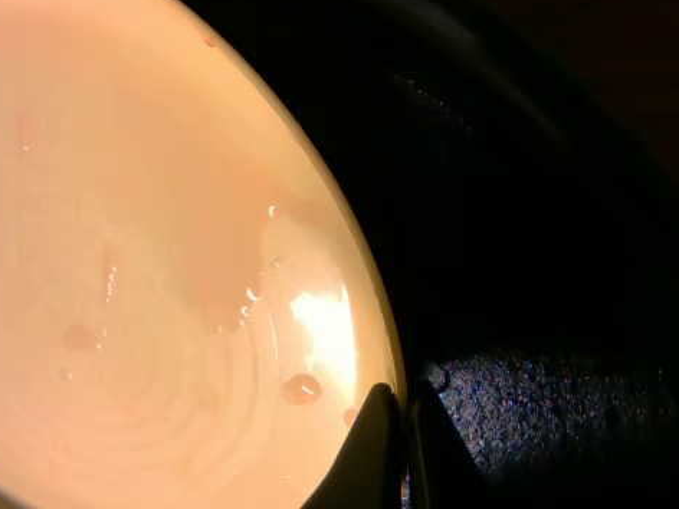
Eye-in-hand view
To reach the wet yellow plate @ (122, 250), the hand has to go left.
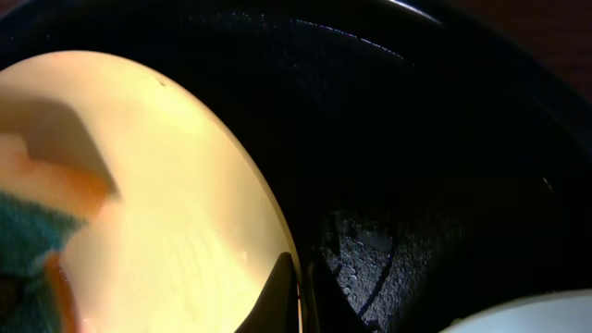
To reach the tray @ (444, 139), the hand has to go right.
